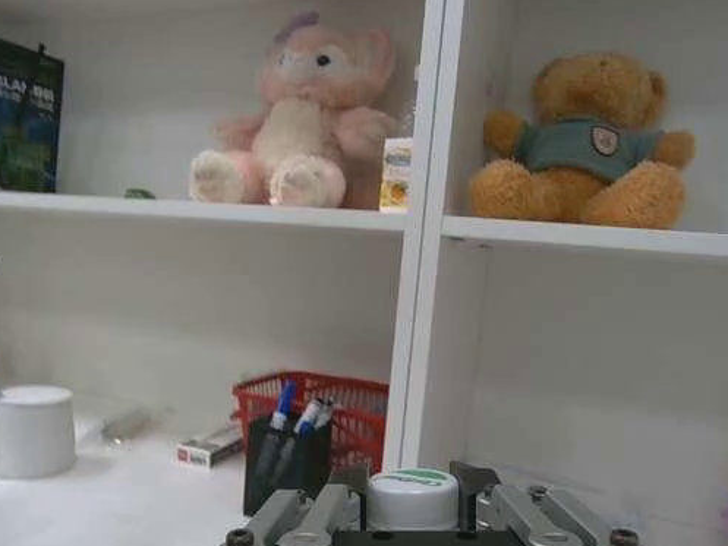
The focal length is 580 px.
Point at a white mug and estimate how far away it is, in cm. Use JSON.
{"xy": [32, 417], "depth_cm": 68.0}
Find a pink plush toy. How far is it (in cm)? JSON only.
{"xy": [336, 132], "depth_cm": 72.8}
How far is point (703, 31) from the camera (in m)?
0.661
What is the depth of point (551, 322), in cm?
76.6
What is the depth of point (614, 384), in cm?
74.5
